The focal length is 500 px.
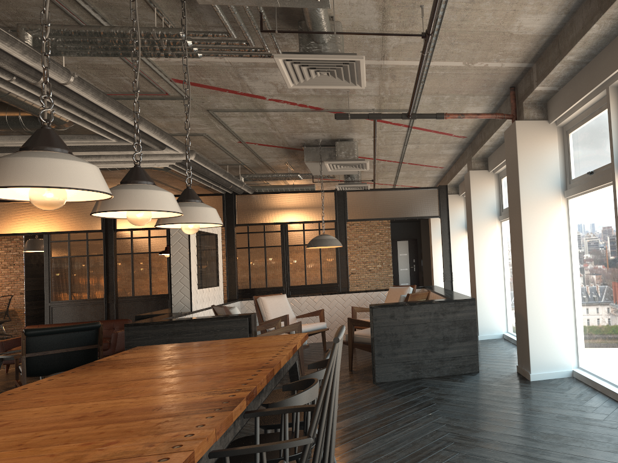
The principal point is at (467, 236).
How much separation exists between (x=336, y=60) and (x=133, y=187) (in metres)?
1.80

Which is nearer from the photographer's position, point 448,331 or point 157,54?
point 157,54

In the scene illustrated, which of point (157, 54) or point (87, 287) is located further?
point (87, 287)

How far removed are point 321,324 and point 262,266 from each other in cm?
337

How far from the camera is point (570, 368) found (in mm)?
5156

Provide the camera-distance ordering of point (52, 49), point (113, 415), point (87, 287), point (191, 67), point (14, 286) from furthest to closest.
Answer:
point (14, 286) > point (87, 287) > point (191, 67) > point (52, 49) > point (113, 415)

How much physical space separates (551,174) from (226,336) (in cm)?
373

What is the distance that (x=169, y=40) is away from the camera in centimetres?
348

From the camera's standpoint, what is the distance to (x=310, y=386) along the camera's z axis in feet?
7.42

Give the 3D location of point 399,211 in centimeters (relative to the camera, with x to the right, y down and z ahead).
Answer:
(-132, -48, 971)

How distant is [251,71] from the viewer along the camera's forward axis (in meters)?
4.60

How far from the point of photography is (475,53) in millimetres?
4490

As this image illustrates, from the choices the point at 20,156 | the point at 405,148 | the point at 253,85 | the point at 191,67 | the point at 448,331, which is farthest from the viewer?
the point at 405,148

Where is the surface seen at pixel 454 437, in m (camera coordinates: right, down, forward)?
(-0.10, 1.43, 3.57)

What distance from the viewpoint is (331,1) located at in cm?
347

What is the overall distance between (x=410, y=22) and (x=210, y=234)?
4.77 meters

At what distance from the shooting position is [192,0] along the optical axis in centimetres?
336

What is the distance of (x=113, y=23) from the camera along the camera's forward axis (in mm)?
3601

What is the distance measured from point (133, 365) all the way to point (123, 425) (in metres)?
1.36

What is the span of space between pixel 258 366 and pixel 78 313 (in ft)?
31.2

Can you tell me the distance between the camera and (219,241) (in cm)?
738

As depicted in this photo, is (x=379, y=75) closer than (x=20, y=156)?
No

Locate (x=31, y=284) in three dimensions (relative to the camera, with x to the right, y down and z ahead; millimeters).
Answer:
(-11173, 1236, 12836)
